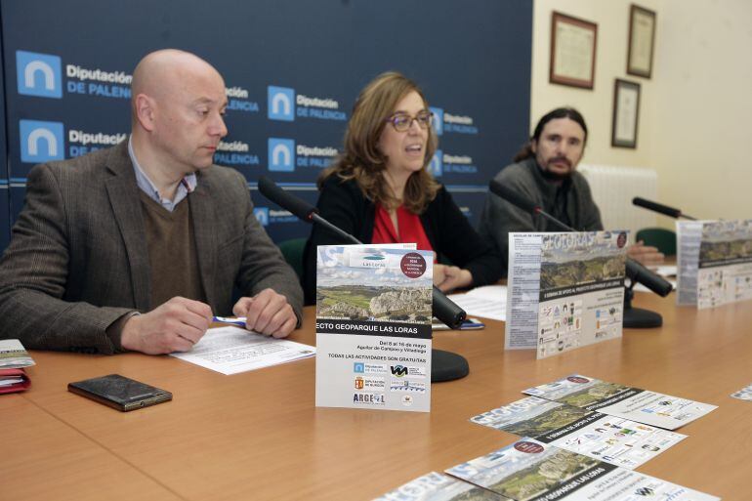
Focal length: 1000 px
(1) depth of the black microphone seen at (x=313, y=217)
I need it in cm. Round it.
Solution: 161
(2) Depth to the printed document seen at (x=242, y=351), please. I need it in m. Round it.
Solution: 1.62
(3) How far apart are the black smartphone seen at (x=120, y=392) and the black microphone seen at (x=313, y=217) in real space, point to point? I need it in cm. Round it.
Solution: 42
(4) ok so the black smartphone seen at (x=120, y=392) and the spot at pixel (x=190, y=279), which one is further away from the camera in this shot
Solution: spot at pixel (x=190, y=279)
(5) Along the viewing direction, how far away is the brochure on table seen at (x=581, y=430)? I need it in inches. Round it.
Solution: 51
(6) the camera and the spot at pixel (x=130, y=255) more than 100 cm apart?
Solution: yes
